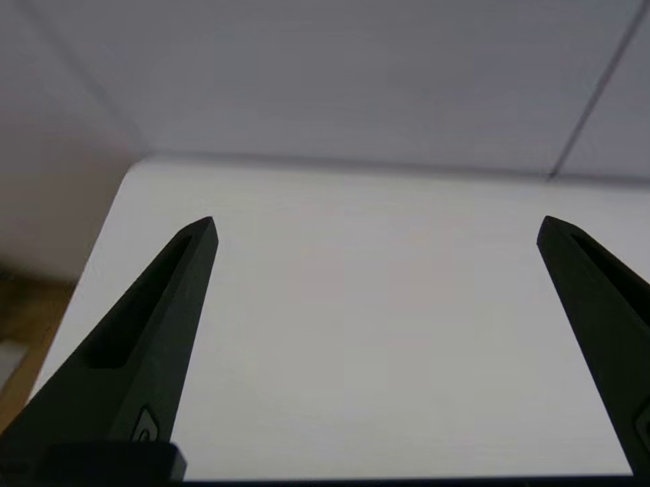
Operator: What's the z-distance of pixel column 399, row 143 from the camera?
Robot: 0.384 meters
Operator: Pick the nearer of pixel column 378, row 251 and pixel column 564, row 414.
Robot: pixel column 564, row 414
Operator: Depth of pixel column 573, row 200 from the viewer?
Robot: 0.388 meters
